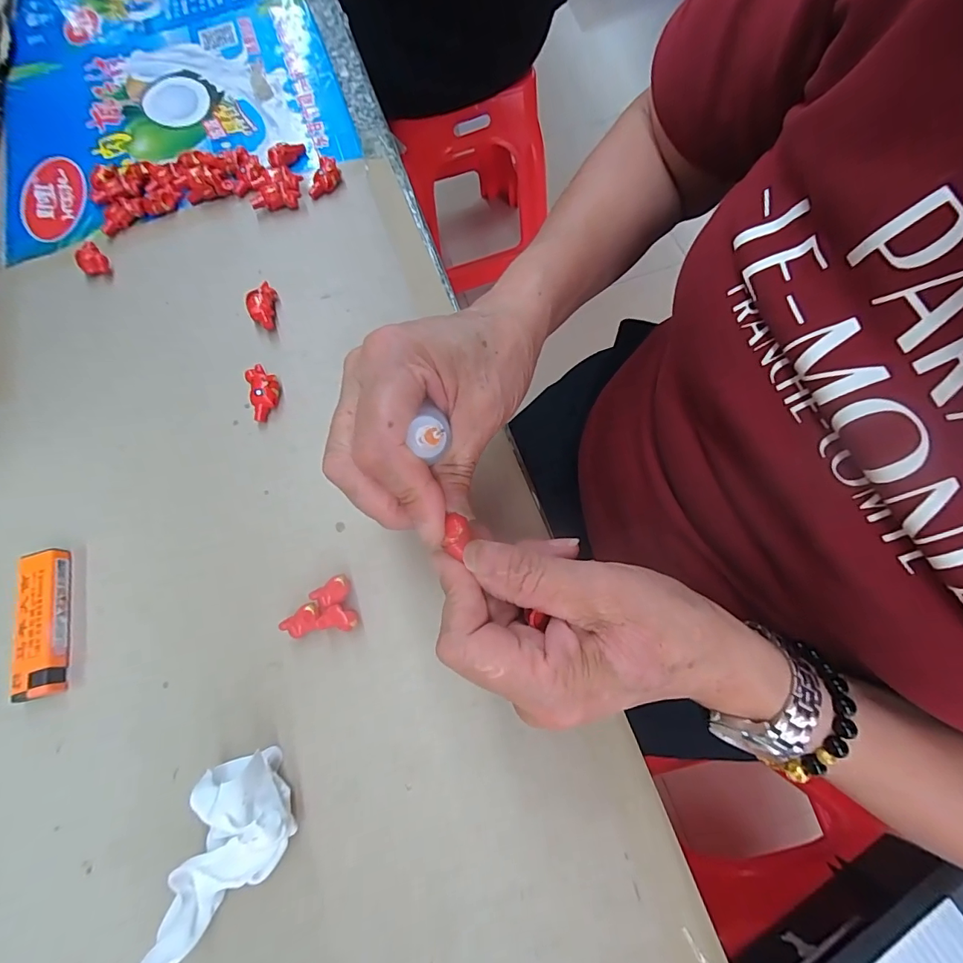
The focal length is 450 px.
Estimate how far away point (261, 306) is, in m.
0.31
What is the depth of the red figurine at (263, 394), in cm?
29.3
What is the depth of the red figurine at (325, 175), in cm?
35.6
